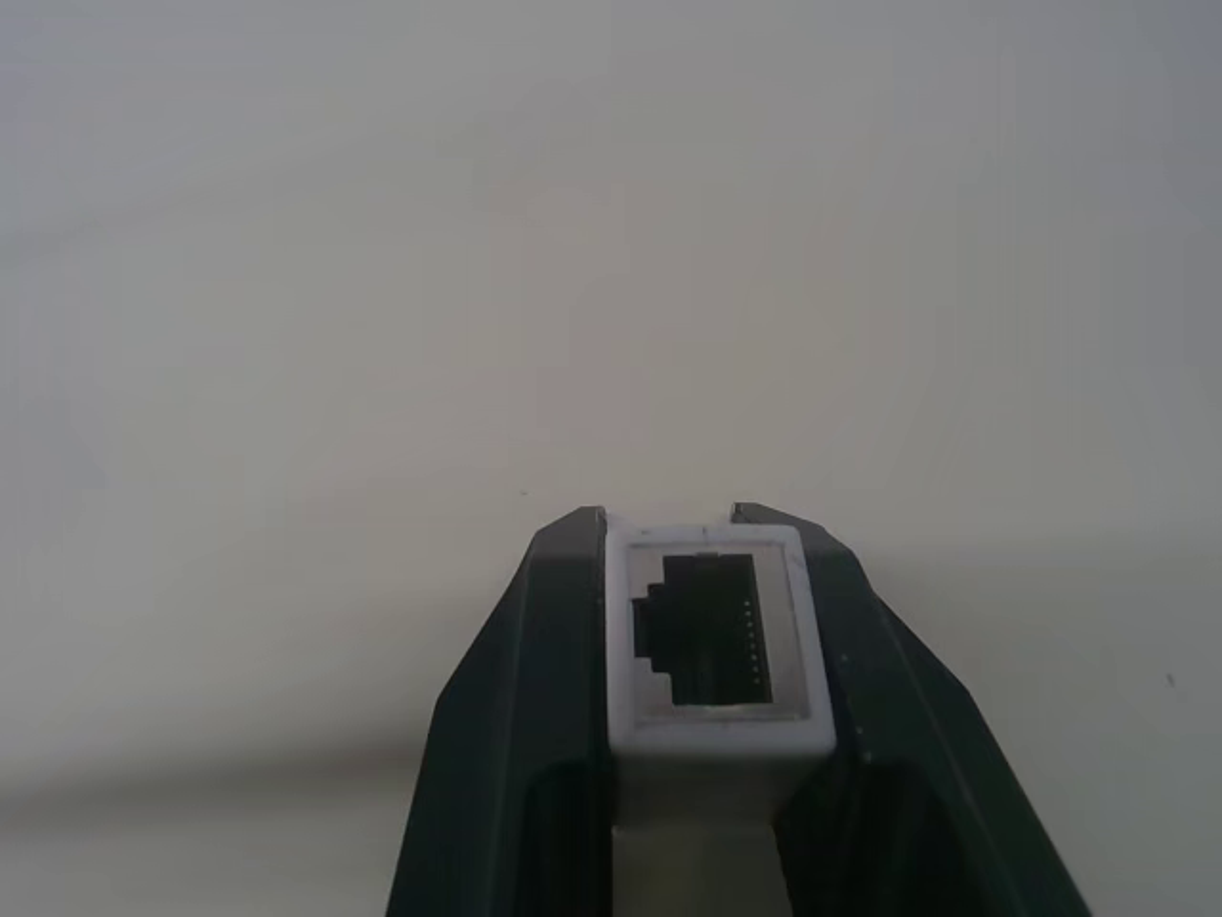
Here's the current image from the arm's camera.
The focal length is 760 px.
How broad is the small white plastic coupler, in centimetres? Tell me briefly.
About 2 cm, judging by the image.
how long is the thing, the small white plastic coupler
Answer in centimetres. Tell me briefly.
close to 3 cm
